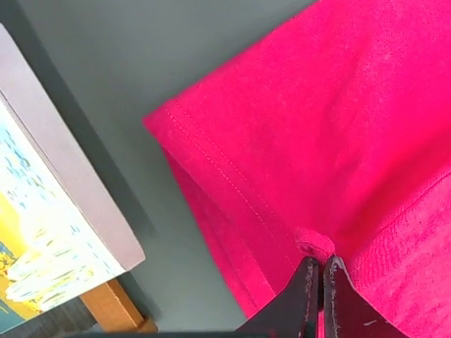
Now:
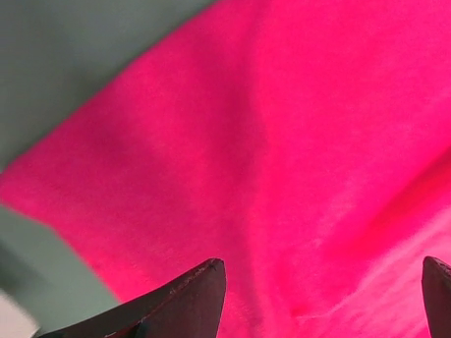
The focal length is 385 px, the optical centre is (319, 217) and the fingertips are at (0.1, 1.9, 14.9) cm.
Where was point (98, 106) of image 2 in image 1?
[244, 59]
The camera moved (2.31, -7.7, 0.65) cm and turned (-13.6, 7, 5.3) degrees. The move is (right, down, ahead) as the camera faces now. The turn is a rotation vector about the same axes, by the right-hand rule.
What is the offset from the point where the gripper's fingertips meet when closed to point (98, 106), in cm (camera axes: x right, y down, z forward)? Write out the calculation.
Match in image 1: (244, 59)
Lens distortion: small
Without the rotation = (244, 59) rotated by (13.6, -7, -5.3) degrees = (157, -59)
Parallax in y = -59 - 106 = -165 px
Pixels from centre = -59 - 217 = -276 px
Depth = (focal length * move down - pixels from centre * move ahead) / parallax = (385 * (-7.7) - (-276) * 0.65) / (-165) = (-2964.5 - (-179.4)) / (-165) = -2785.1 / (-165) = 16.9 cm
Right of the camera ≈ -9.9 cm
Down from the camera ≈ -4.9 cm
Offset = (right, down, depth) - fingertips = (-9.9, -4.9, 16.9) - (0.1, 1.9, 14.9) = (-10.0, -6.8, 2.0) cm
Would closing now pinch that exact spot? no
